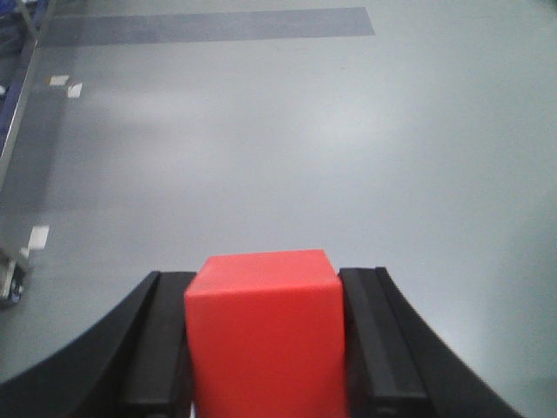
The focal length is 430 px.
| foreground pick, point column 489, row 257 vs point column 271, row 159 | Point column 489, row 257. |
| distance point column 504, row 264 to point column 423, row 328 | 1.31 m. |
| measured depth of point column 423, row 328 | 0.10 m. |
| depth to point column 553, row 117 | 1.56 m. |
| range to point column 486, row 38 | 1.80 m. |
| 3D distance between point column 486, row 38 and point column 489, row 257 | 1.03 m. |
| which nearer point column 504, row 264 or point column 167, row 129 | Point column 504, row 264. |
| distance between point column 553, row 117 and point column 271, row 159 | 1.03 m. |
